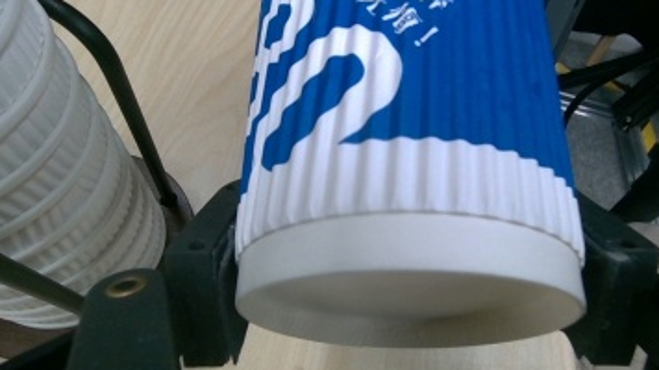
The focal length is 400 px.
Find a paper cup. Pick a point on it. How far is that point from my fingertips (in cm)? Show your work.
Where the fingertips would meet: at (388, 202), depth ≈ 11.4 cm
Paper cup: at (410, 235), depth ≈ 5.2 cm
Forward = object depth - fingertip depth = 5.2 - 11.4 = -6.2 cm
Right of the fingertips ≈ -0.2 cm
Down from the fingertips ≈ 0.0 cm
Total distance = √(forward² + right² + down²) = √((-6.2)² + (-0.2)² + 0.0²) = 6.2 cm
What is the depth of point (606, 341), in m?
0.070
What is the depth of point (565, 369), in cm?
21.9
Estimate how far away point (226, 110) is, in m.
0.269
